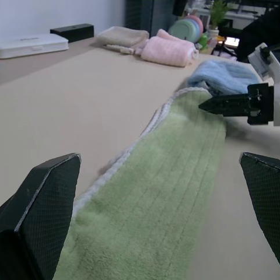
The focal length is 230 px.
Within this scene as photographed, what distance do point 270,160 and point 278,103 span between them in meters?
0.267

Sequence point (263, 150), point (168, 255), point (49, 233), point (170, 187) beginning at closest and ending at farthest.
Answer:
1. point (49, 233)
2. point (168, 255)
3. point (170, 187)
4. point (263, 150)

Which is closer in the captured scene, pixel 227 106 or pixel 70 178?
pixel 70 178

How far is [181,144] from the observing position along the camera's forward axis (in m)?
0.314

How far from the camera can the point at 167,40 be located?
0.681 m

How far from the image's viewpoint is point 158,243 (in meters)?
0.188

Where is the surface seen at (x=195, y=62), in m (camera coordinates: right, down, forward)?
(0.163, -0.227, 0.680)

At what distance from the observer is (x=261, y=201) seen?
0.084 meters

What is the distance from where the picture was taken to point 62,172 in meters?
0.082

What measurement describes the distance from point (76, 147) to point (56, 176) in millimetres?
219

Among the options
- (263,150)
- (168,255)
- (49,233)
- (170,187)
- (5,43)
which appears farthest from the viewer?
(5,43)

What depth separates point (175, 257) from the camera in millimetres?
181

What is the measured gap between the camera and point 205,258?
18.4 cm

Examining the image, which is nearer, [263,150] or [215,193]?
[215,193]

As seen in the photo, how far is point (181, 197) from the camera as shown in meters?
0.235

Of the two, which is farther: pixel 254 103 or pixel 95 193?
pixel 254 103

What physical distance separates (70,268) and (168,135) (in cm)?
21.2

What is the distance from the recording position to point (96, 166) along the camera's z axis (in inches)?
10.21

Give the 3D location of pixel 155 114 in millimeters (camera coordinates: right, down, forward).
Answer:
(25, -41, 382)

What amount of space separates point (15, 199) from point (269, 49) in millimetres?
345

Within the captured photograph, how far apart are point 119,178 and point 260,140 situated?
23.7 cm

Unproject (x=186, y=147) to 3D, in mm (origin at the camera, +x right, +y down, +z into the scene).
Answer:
(62, 11, 309)

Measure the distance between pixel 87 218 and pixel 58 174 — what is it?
13.2cm
